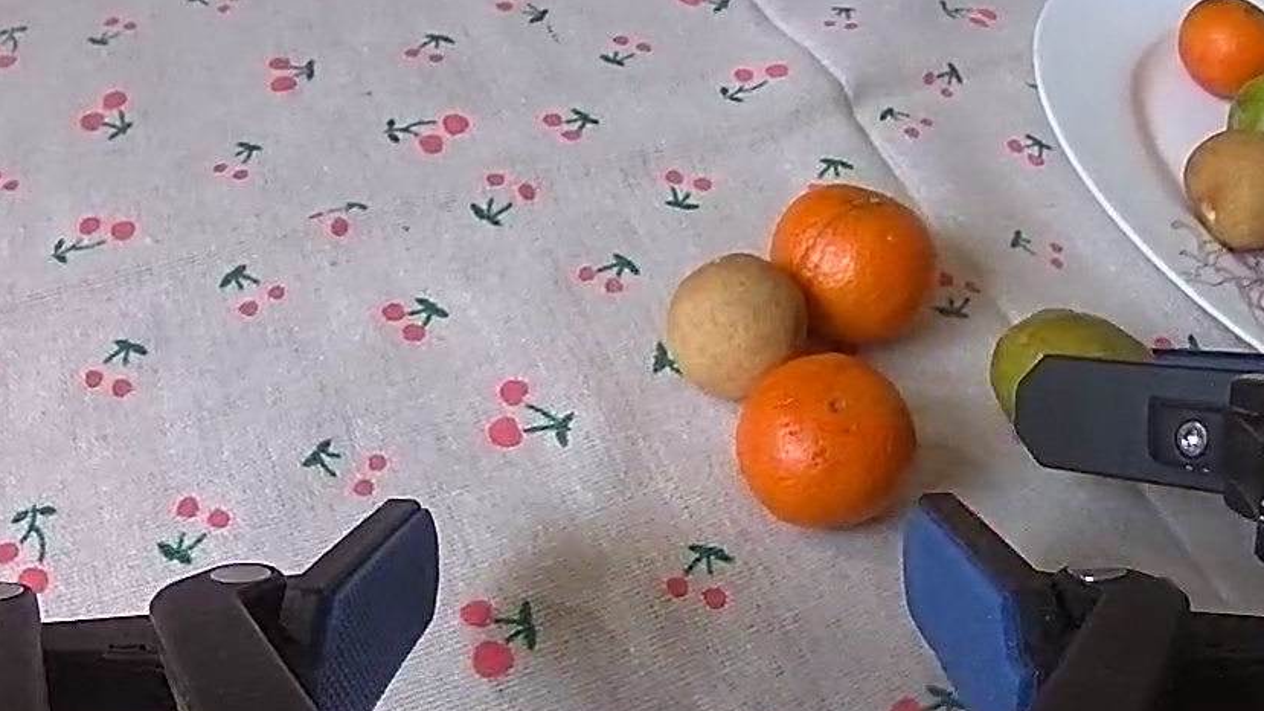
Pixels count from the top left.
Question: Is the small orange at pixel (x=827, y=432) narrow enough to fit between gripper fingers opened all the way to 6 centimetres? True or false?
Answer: True

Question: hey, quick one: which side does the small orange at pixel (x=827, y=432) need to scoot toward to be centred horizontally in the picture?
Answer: Left

